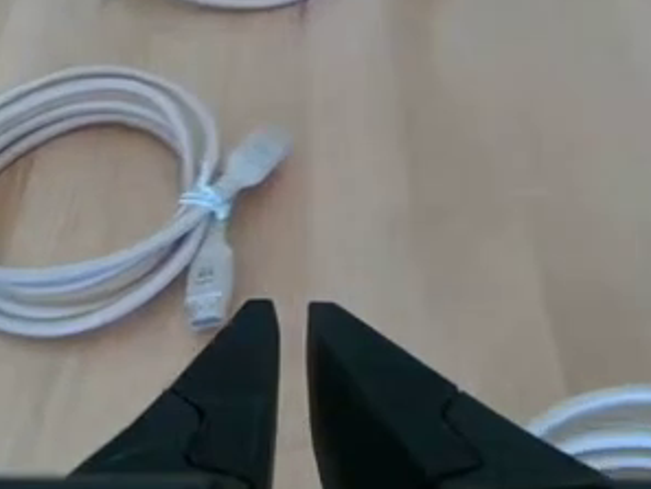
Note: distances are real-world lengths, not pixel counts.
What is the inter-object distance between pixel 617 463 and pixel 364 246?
0.123 metres

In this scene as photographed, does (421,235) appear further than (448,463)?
Yes

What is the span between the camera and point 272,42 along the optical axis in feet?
1.294

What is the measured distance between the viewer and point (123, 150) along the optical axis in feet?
1.142

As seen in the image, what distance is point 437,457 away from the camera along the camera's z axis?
2.60 inches

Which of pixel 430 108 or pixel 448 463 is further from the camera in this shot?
pixel 430 108

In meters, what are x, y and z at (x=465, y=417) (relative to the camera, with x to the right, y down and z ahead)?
(0.013, 0.017, 0.073)

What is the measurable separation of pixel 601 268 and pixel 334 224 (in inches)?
4.33

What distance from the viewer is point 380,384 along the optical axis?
0.080 metres

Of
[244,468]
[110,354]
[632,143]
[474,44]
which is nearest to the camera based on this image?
[244,468]

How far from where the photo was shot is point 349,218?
32.3 cm

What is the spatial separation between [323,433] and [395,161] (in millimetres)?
254

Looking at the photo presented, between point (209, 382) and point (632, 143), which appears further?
point (632, 143)

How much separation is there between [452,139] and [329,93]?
0.067 metres

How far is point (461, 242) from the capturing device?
315 mm

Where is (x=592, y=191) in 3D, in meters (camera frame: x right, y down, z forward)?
(0.116, -0.024, 0.329)

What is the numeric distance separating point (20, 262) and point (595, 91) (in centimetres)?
28.7

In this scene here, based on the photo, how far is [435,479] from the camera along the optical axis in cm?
6.4

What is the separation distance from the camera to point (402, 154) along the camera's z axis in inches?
13.56

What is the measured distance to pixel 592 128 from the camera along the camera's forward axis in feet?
1.156

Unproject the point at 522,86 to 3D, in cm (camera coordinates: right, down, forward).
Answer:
(9.7, -8.0, 36.9)

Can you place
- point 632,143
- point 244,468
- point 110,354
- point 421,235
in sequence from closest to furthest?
1. point 244,468
2. point 110,354
3. point 421,235
4. point 632,143
